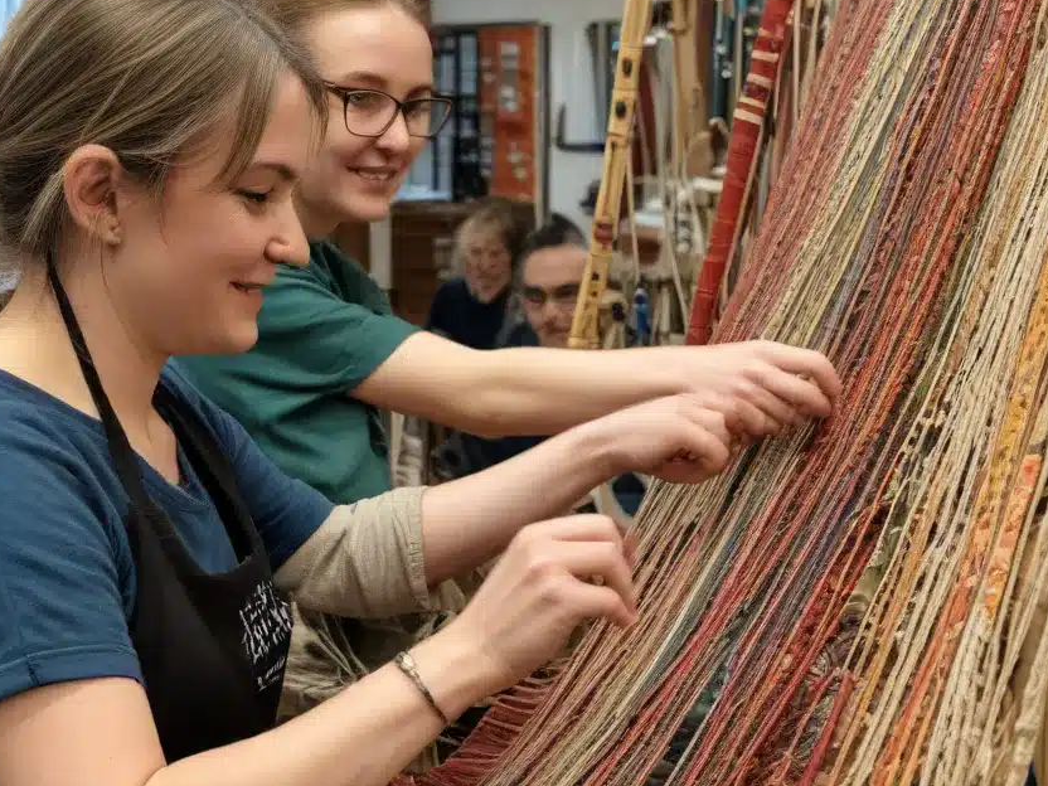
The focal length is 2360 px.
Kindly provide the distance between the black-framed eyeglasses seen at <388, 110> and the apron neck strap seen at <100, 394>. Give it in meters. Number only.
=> 0.74
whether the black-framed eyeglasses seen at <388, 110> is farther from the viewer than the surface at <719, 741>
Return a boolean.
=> true
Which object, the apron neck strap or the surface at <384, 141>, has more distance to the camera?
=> surface at <384, 141>
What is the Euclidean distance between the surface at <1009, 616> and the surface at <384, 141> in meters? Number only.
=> 1.03
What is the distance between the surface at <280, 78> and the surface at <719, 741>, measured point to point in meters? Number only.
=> 0.68
